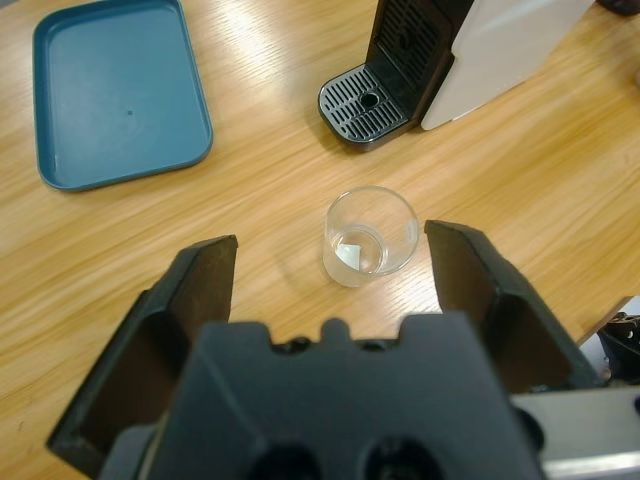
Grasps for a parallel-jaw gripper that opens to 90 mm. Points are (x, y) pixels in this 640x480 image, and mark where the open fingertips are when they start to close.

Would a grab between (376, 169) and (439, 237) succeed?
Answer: No

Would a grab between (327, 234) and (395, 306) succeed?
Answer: No

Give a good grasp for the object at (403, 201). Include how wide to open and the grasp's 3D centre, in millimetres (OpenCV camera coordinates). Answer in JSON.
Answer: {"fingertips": [[323, 207], [411, 268]], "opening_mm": 90, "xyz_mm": [34, -18, 250]}

